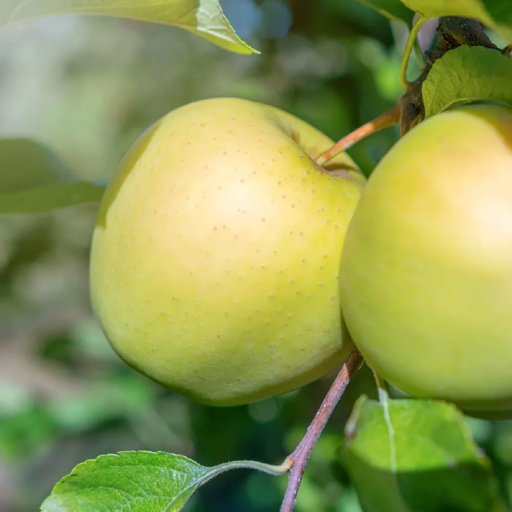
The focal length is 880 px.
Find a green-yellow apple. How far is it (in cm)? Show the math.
Location: (226, 252)
Opposite edges: (215, 403), (233, 98)
Apparent span = sqrt((233 - 215)^2 + (403 - 98)^2) = 306 px
Actual span: about 6.9 cm
Depth = focal length * actual span / apparent span = 880 * 6.9 / 306 = 19.8 cm
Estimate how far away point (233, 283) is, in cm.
19.2
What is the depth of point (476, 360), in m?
0.165
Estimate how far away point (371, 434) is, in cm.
19.8
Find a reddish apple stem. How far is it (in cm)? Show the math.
Location: (361, 133)
Opposite edges: (316, 162), (400, 109)
Apparent span = sqrt((400 - 316)^2 + (162 - 109)^2) = 99 px
Actual span: about 2.4 cm
Depth = focal length * actual span / apparent span = 880 * 2.4 / 99 = 21.3 cm
